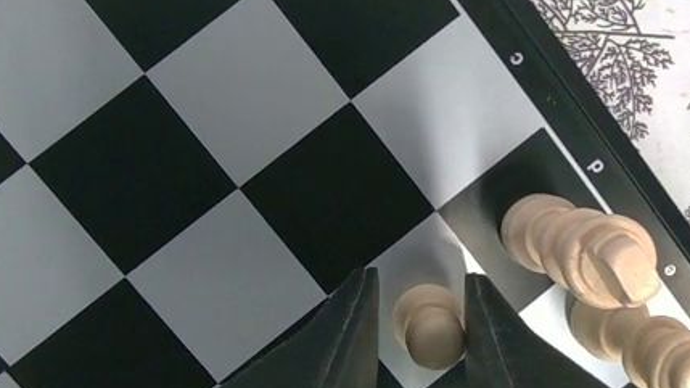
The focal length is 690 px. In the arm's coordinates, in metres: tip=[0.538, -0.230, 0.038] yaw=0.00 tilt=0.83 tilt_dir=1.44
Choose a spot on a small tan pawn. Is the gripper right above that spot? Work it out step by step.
Small tan pawn: pixel (428, 319)
Going straight down, the gripper lands at: (421, 282)
Gap right in the image ≈ 0.000 m
Gap up in the image ≈ -0.005 m
Image right, in the arm's axes = (cos(yaw), sin(yaw)) = (cos(0.00), sin(0.00)) = (1.000, 0.000)
Image up, in the arm's axes = (-sin(yaw), cos(yaw)) = (0.000, 1.000)
Move = gap right · image right + gap up · image up = 0.000 · (1.000, 0.000) + (-0.005) · (0.000, 1.000) = (0.000, -0.005) m
Goal = tip + move = (0.538, -0.230) + (0.000, -0.005) = (0.538, -0.235) m
Distance to move = √(0.000² + (-0.005)²) = 0.005 m
Lined up (within 0.02 m)? 0.005 < 0.02, so yes
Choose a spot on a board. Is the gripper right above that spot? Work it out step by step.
Board: pixel (211, 87)
Going straight down, the gripper lands at: (421, 282)
Gap right in the image ≈ -0.046 m
Gap up in the image ≈ 0.043 m
Image right, in the arm's axes = (cos(yaw), sin(yaw)) = (cos(0.00), sin(0.00)) = (1.000, 0.000)
Image up, in the arm's axes = (-sin(yaw), cos(yaw)) = (0.000, 1.000)
Move = gap right · image right + gap up · image up = -0.046 · (1.000, 0.000) + 0.043 · (0.000, 1.000) = (-0.046, 0.043) m
Goal = tip + move = (0.538, -0.230) + (-0.046, 0.043) = (0.492, -0.187) m
Distance to move = √((-0.046)² + 0.043²) = 0.063 m
Lined up (within 0.02 m)? 0.063 ≥ 0.02, so no
